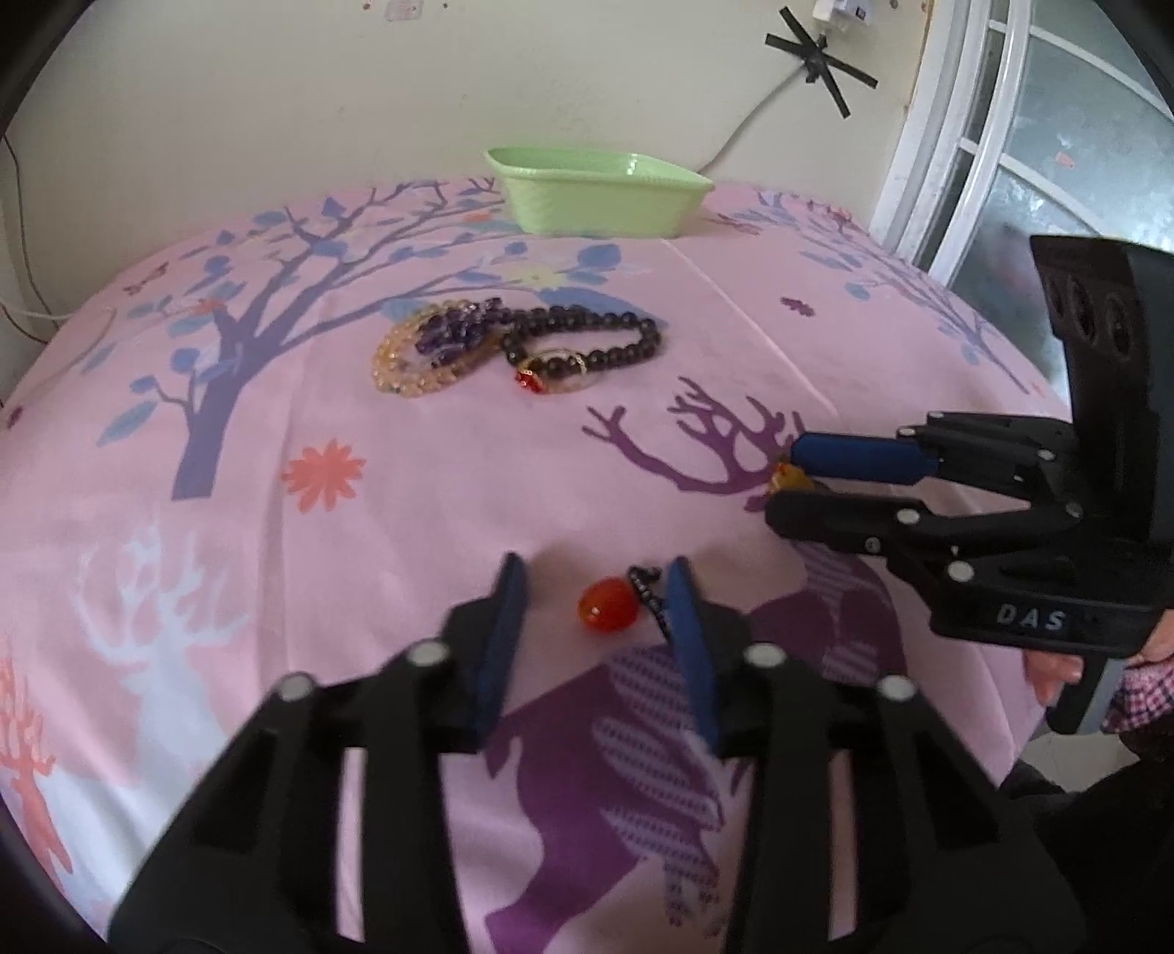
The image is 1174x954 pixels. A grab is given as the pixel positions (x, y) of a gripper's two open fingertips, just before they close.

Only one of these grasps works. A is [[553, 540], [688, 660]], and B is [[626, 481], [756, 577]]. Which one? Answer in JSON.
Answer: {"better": "A", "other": "misses"}

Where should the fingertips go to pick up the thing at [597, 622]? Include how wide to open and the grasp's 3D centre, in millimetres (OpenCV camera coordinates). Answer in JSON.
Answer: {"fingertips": [[573, 557], [666, 644]], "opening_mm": 36, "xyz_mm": [7, 38, 123]}

